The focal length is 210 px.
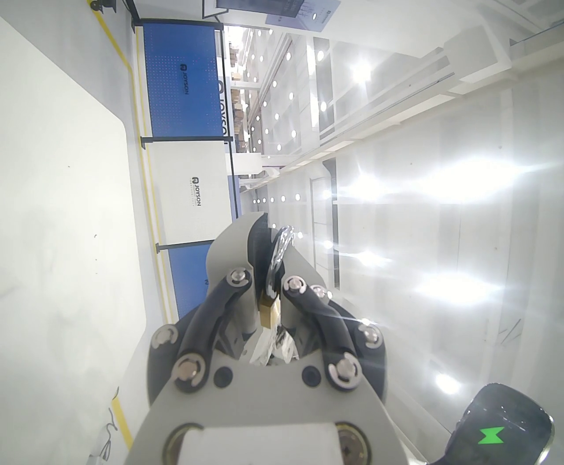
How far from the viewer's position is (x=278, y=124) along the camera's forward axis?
7201 millimetres

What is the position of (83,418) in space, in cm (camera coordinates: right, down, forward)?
(-29.1, 28.5, 28.6)

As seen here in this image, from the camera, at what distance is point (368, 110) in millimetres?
4092

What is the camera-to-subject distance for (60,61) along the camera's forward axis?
114.8cm

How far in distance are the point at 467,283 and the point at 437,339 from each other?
4.018ft

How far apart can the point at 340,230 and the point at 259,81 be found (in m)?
5.643

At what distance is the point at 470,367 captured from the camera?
296.7 centimetres

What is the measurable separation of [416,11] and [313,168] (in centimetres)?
419.1

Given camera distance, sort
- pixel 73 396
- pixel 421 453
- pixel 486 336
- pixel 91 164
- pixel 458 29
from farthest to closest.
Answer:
1. pixel 421 453
2. pixel 486 336
3. pixel 458 29
4. pixel 91 164
5. pixel 73 396

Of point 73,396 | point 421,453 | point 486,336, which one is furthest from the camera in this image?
point 421,453

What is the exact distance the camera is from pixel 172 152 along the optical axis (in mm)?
2783

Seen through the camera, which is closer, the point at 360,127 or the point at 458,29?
the point at 458,29

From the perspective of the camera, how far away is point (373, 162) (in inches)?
166.61

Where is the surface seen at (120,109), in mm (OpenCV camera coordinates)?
(-1611, -1291, 2113)

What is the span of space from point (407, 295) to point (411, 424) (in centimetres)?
288.6

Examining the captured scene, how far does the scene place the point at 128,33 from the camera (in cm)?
223.7

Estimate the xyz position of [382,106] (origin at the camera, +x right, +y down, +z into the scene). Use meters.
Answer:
(1.948, -2.249, 3.671)

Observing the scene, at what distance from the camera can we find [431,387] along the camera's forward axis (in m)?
3.635

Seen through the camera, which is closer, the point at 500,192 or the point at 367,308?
the point at 500,192

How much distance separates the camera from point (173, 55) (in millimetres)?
2582

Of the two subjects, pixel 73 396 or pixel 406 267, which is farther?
pixel 406 267

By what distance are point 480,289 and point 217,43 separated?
4994 millimetres

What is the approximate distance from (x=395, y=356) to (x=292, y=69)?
25.491ft
